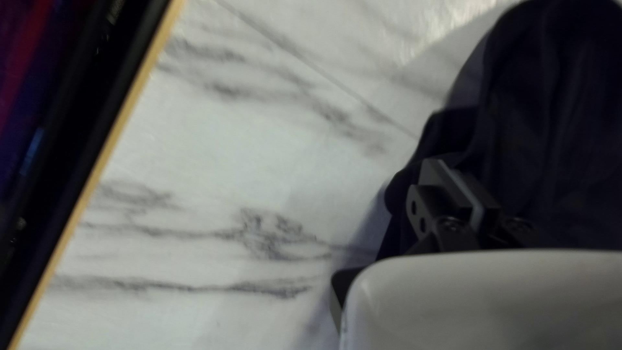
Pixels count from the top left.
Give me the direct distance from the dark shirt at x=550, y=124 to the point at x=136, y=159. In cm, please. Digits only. 26.4
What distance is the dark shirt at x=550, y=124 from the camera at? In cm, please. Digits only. 22.2
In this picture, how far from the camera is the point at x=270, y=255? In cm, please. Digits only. 24.4
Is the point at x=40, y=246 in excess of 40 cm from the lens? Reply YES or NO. NO.
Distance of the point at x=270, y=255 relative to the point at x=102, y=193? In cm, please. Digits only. 11.6
